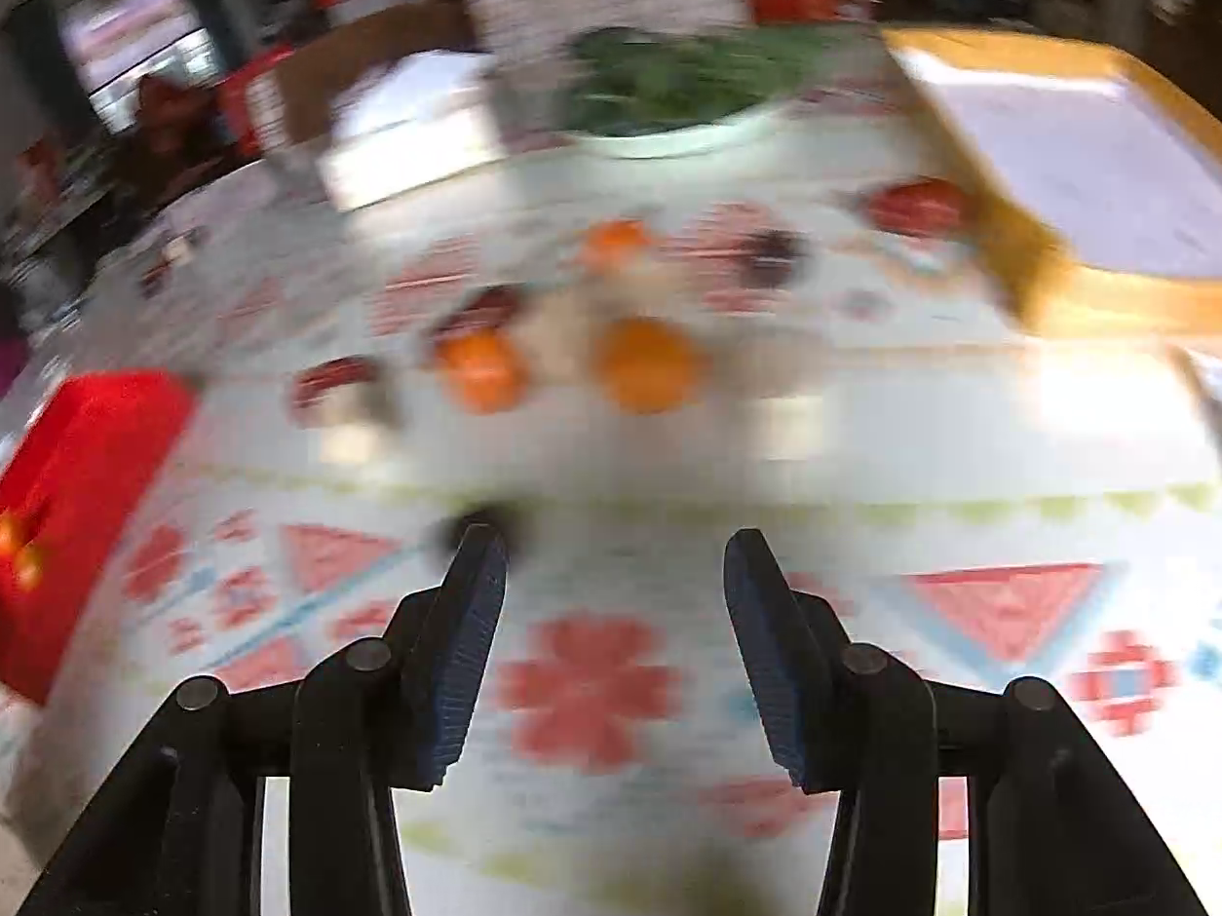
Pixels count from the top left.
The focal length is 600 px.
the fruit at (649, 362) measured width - 1.5 inches
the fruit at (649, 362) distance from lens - 7.9 inches
